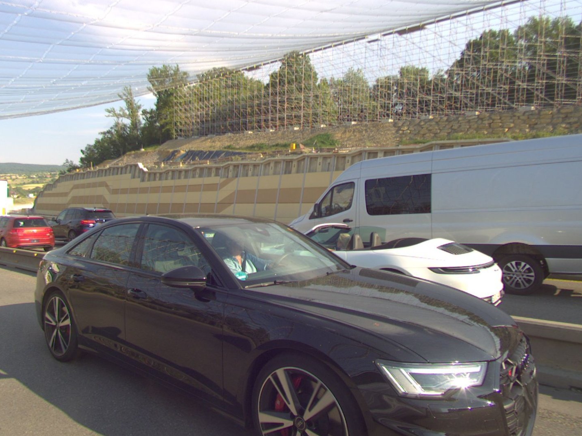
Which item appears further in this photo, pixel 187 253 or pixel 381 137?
pixel 381 137

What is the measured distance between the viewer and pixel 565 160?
720 centimetres

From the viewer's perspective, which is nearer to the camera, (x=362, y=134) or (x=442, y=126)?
(x=442, y=126)

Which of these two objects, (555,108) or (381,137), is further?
(381,137)

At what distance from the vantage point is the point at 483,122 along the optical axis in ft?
223

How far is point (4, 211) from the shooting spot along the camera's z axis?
93.5 feet

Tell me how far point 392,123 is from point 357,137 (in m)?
6.74

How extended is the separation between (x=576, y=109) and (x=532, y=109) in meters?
5.22

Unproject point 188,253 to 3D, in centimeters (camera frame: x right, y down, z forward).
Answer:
(-122, 41, 475)

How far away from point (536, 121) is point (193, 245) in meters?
70.4

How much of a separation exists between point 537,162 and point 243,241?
224 inches

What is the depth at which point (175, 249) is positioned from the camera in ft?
15.5

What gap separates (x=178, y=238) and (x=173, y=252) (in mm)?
170

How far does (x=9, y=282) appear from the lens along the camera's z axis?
8.16 metres

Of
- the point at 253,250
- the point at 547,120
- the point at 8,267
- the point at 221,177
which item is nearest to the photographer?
the point at 253,250

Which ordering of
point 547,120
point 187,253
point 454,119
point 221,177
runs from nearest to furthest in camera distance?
point 187,253, point 547,120, point 454,119, point 221,177

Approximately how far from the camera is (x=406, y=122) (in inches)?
3005

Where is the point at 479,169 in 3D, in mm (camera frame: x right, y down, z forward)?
(3445, -878, 7895)

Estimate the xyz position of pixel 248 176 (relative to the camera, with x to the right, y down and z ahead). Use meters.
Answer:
(-7.97, -7.45, 73.87)

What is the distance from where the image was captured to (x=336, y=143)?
261 ft

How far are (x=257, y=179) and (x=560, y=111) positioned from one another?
46.0m

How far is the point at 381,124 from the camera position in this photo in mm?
78870

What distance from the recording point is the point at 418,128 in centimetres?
7390
